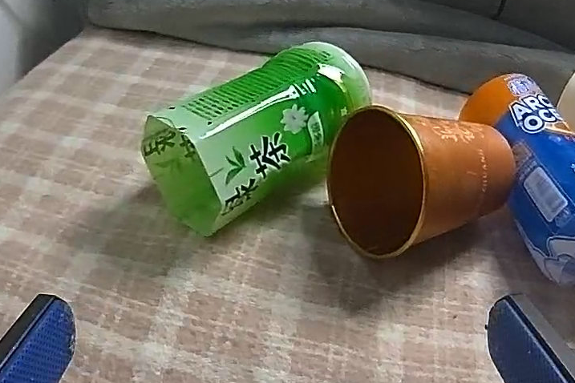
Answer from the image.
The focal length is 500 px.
Question: If a box is put right beside the grapefruit green tea bottle @ (227, 145) on its left-hand side in the picture, is it horizontally closer to the orange cup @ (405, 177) than the grapefruit green tea bottle @ (227, 145) is?
a. yes b. no
Answer: b

Question: From the camera, which is not to the left of the other, the grapefruit green tea bottle @ (227, 145) or the orange cup?
a. the orange cup b. the grapefruit green tea bottle
Answer: a

